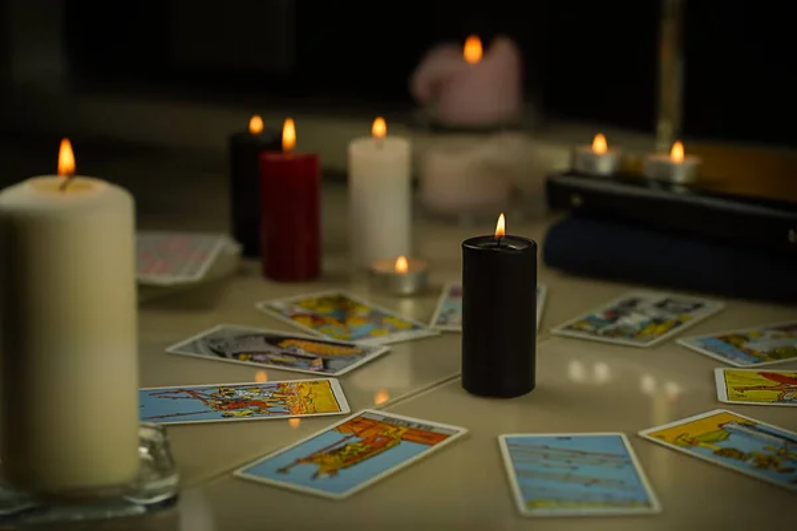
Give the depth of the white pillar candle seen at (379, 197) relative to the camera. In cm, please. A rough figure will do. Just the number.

137

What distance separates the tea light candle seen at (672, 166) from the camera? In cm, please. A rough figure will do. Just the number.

136

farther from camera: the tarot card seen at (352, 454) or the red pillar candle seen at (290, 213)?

red pillar candle

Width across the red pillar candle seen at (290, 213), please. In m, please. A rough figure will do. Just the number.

0.04

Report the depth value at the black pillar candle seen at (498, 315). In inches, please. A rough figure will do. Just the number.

42

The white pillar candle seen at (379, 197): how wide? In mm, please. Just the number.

44

